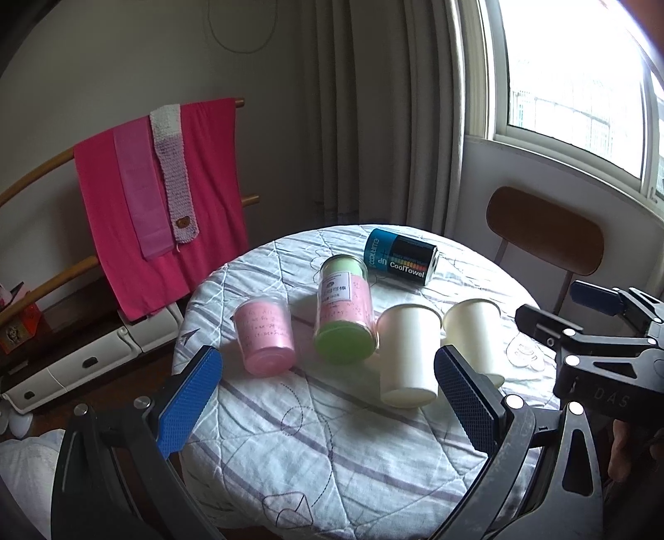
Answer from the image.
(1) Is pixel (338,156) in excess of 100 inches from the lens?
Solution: No.
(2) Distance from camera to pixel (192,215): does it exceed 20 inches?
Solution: Yes.
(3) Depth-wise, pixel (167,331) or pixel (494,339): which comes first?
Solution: pixel (494,339)
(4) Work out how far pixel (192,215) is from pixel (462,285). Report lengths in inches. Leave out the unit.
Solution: 39.0
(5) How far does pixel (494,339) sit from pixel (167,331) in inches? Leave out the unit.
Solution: 51.1
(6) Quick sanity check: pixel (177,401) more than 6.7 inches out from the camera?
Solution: No.
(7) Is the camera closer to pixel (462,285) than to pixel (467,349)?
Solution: No.
